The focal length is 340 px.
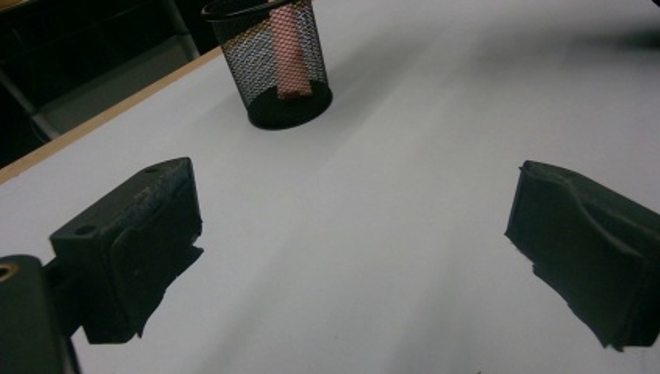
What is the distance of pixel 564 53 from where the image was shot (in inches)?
12.05

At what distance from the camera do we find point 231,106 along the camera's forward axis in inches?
13.98

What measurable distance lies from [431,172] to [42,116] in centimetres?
165.5

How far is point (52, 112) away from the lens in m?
1.377

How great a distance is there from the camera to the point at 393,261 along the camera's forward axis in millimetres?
177

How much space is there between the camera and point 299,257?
0.624 feet

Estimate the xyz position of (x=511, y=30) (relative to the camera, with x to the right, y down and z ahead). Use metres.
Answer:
(0.198, -0.169, 0.362)

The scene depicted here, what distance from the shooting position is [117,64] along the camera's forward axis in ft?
5.232

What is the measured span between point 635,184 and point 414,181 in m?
0.118

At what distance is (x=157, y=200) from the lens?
7.9cm

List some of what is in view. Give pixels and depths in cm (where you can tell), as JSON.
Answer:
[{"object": "mesh cup", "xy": [273, 66]}, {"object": "pink handle", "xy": [288, 53], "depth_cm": 26.6}]

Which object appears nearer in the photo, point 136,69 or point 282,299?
point 282,299

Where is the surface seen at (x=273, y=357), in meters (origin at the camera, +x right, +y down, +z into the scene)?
(-0.025, 0.077, 0.151)

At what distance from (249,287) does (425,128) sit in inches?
6.79

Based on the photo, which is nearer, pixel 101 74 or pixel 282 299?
pixel 282 299

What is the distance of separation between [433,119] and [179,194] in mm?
225

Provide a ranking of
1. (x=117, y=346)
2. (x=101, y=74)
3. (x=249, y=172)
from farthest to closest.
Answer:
(x=101, y=74) > (x=249, y=172) > (x=117, y=346)

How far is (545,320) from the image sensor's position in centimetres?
13.9
